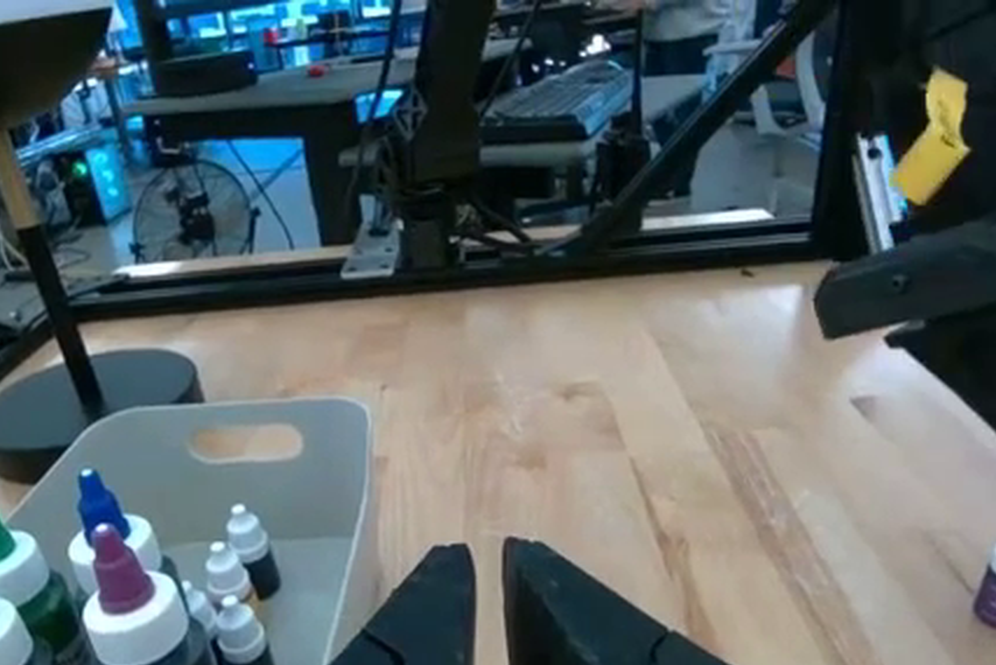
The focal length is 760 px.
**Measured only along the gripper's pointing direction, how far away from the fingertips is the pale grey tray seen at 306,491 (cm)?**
Approx. 24.9cm.

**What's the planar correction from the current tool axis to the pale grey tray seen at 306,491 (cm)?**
To line the gripper up with the pale grey tray seen at 306,491 in its own frame, it should move 6.3cm left and 10.4cm down.

